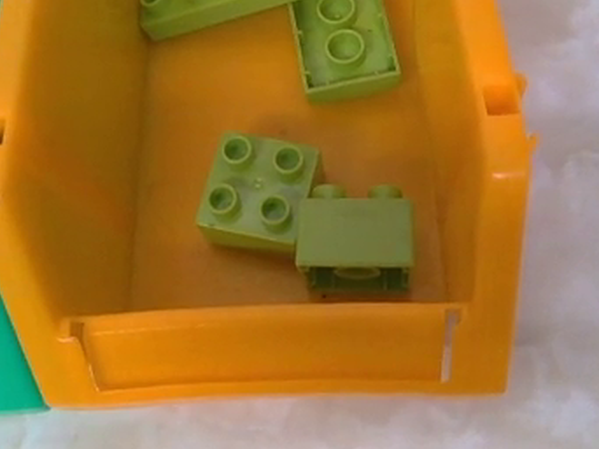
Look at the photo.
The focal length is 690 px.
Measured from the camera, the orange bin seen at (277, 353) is 17.0 cm away.
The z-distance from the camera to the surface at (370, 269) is 19.9 cm.
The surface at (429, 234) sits 21.4 cm from the camera.
